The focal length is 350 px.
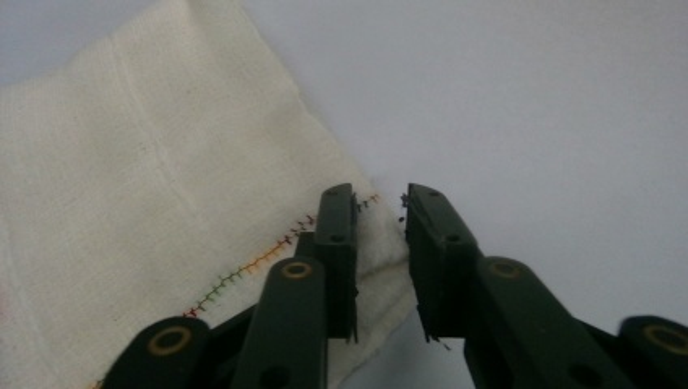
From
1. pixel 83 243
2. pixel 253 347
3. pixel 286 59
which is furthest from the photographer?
pixel 286 59

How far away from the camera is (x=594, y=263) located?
11.7cm

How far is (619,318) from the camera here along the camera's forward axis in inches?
4.39

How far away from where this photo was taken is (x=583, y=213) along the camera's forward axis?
0.123 metres

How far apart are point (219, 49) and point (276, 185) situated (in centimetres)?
7.6

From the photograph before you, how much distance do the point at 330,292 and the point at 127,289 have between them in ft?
0.171

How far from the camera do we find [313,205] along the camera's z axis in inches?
3.97

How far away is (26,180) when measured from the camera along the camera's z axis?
12.1 centimetres

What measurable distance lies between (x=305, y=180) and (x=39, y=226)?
3.38 inches

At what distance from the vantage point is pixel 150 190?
0.318ft

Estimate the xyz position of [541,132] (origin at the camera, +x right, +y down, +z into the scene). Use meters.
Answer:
(0.075, -0.024, 0.133)

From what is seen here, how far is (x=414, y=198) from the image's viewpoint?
93 millimetres

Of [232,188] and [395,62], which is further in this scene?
[395,62]

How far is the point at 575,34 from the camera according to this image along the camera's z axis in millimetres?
148

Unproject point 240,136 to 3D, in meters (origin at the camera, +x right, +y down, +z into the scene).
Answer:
(-0.036, -0.020, 0.122)

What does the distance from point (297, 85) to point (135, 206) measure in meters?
0.074

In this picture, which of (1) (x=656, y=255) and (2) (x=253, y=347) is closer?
(2) (x=253, y=347)

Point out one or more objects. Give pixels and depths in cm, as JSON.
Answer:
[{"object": "cloth", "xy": [163, 162], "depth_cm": 10.3}]
